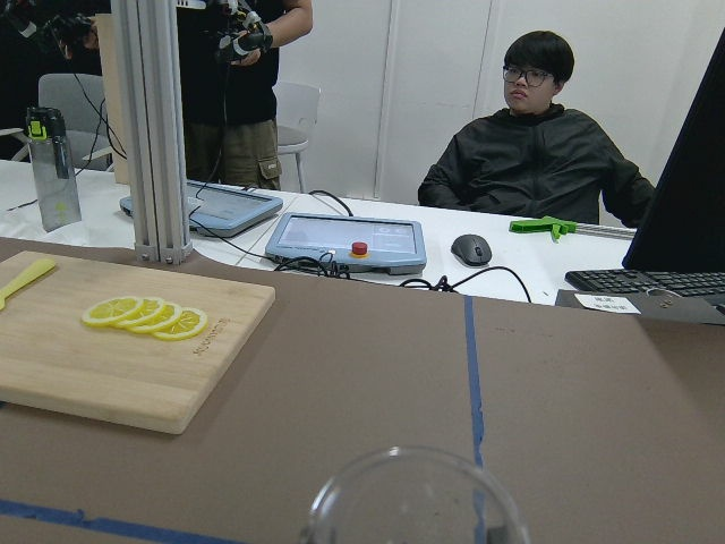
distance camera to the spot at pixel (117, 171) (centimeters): 133
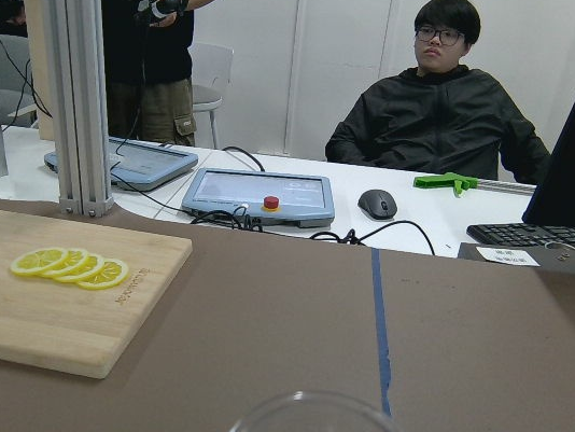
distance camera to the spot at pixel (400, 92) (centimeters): 169
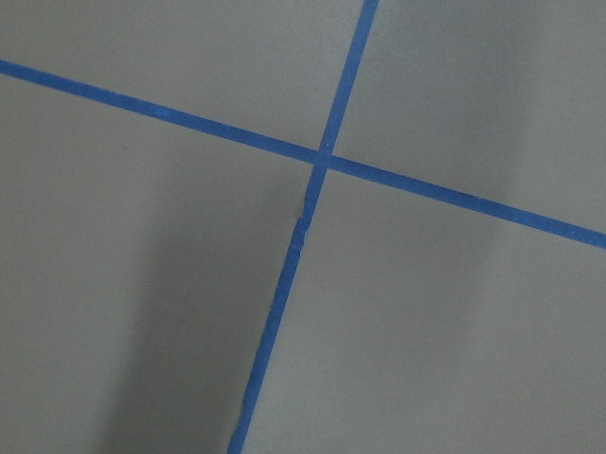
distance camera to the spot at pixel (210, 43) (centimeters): 32
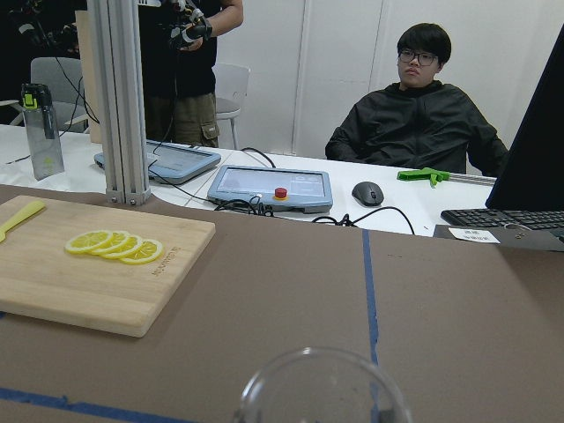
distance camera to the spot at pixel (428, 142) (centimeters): 157
